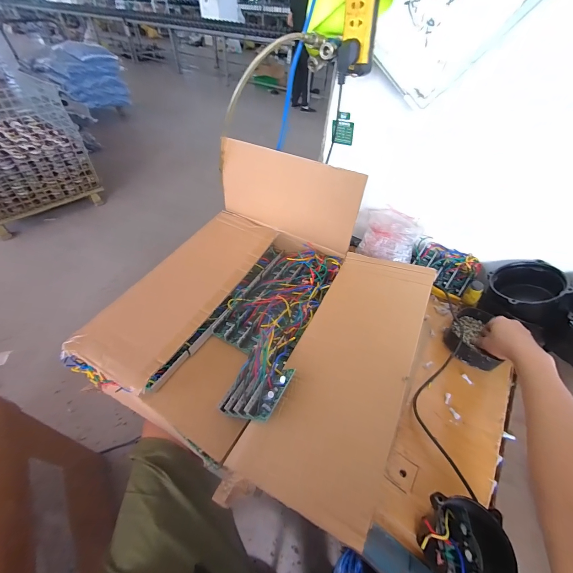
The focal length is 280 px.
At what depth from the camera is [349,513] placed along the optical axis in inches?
11.92

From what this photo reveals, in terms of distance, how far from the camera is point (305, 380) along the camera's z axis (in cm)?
41.3

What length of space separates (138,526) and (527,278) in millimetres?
915

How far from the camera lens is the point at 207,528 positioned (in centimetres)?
49.7

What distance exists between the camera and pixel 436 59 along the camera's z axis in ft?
1.584

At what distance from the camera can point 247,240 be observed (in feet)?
2.087

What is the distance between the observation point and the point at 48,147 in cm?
201.1

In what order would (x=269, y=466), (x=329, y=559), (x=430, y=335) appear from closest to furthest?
(x=269, y=466), (x=430, y=335), (x=329, y=559)

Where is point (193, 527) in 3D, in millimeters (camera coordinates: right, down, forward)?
(-159, 415, 490)

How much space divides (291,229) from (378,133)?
328 mm

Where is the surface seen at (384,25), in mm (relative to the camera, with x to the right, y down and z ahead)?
(172, -458, 481)

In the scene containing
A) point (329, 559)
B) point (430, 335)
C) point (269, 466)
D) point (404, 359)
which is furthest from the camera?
point (329, 559)

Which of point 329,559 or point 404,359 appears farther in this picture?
point 329,559

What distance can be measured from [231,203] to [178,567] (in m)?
0.699

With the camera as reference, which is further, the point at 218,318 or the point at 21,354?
the point at 21,354

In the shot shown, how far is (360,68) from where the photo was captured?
50.1cm

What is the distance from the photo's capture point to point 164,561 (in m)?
0.455

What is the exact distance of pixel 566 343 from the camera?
0.557m

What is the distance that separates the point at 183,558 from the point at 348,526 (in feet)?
1.111

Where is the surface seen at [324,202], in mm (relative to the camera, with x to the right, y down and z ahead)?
(81, -181, 594)

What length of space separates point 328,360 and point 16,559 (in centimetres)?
68.2

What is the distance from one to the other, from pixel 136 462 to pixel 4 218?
7.502ft

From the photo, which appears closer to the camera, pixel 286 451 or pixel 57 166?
pixel 286 451
